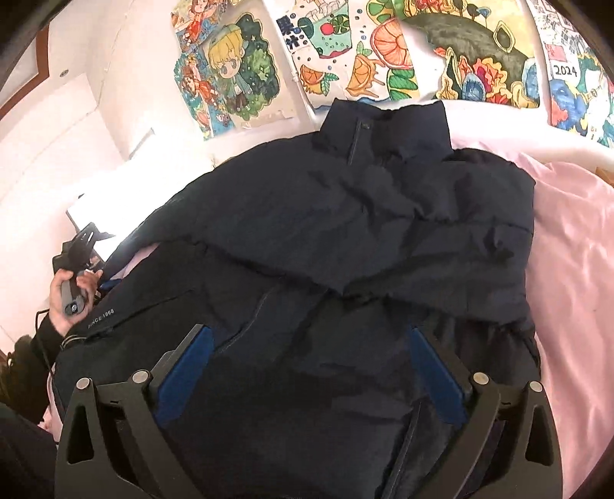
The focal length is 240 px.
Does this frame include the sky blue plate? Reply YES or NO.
NO

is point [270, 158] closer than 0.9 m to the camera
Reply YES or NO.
YES

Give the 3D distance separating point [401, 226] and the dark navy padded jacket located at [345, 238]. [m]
0.066 m

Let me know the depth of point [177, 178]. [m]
1.212 m

